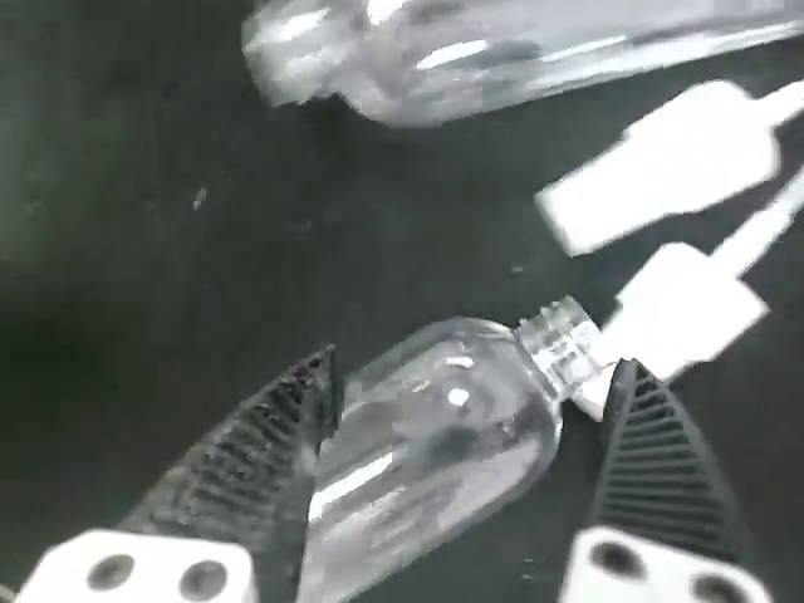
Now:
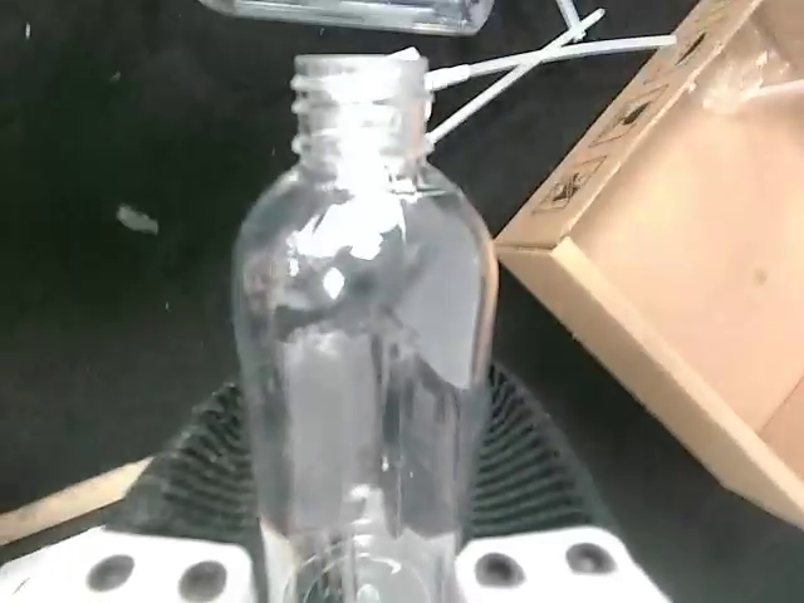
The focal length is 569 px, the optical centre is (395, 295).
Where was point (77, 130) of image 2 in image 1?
[270, 296]
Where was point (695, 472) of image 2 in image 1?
out of view
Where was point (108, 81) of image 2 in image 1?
[291, 228]
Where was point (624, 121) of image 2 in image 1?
out of view
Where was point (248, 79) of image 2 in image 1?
[458, 178]
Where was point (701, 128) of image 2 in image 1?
out of view
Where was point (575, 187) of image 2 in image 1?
out of view
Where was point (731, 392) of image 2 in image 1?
out of view
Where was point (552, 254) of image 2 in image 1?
out of view
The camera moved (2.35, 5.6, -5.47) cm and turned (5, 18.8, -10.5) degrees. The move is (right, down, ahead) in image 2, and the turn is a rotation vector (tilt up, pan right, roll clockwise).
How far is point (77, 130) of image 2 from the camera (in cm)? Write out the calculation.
In image 1: (270, 296)
Lens distortion: small
Corrected for the turn = (270, 296) rotated by (-5, -18.8, 10.5) degrees = (48, 305)
Disparity in y = 305 − 130 = 175 px
Pixels from centre = 305 − 295 = 10 px
Depth = (focal length × move down − pixels from centre × move ahead) / disparity = (569 × 5.6 − 10 × (-5.47)) / 175 = (3186.4 − (-54.7)) / 175 = 3241.1 / 175 = 18.5 cm
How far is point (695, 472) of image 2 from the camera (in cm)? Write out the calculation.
In image 1: out of view, so can't triangulate
Depth ≈ 24.3 cm
